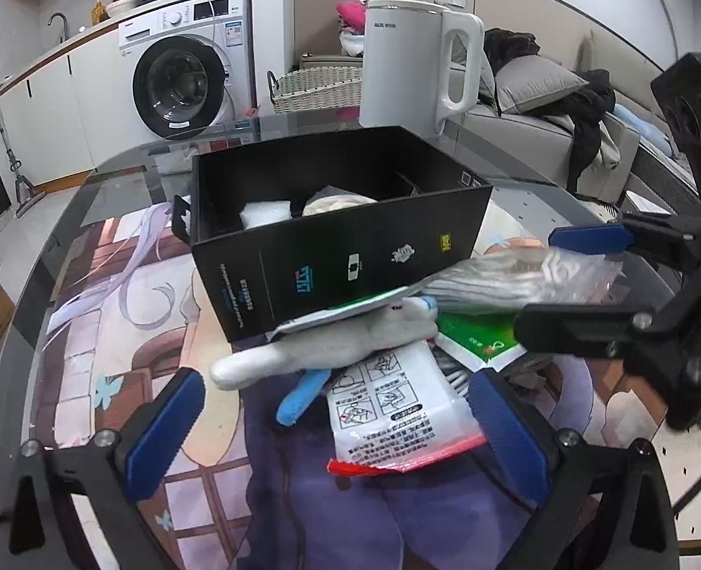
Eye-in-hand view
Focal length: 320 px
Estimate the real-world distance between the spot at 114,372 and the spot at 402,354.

Estimated: 0.174m.

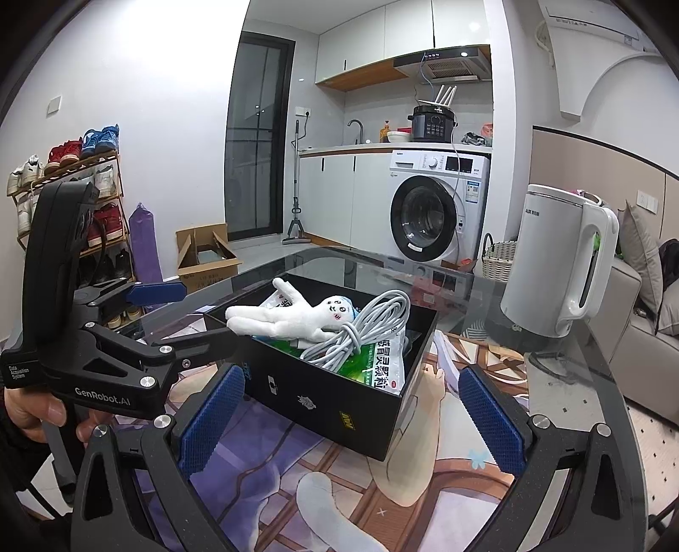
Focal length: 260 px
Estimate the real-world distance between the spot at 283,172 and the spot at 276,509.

Estimated: 2.560m.

